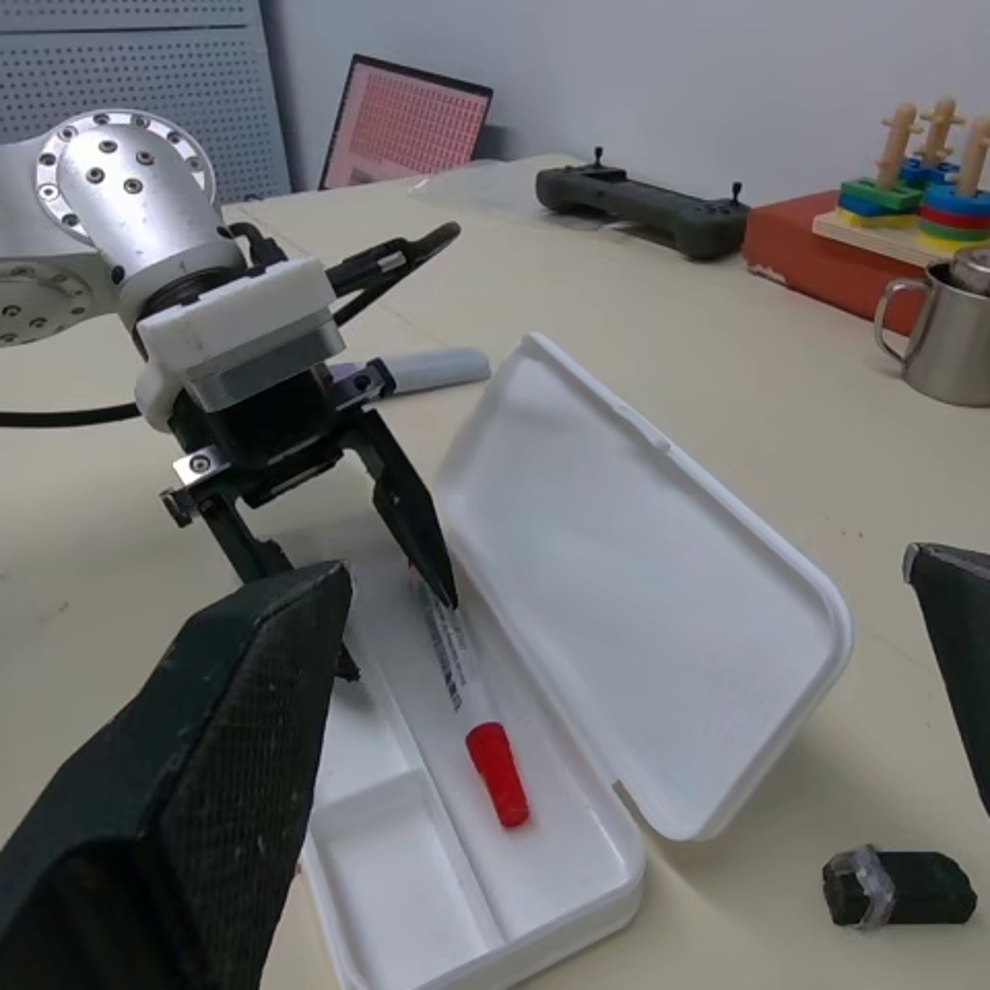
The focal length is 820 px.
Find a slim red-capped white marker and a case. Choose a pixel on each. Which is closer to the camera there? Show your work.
Slim red-capped white marker: at (471, 700), depth: about 28.5 cm
Case: at (658, 640), depth: about 24.8 cm
Depths: 24.8 < 28.5
Closer: case
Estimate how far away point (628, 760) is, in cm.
24.9
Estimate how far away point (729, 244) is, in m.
0.70
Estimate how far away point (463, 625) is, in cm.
31.3
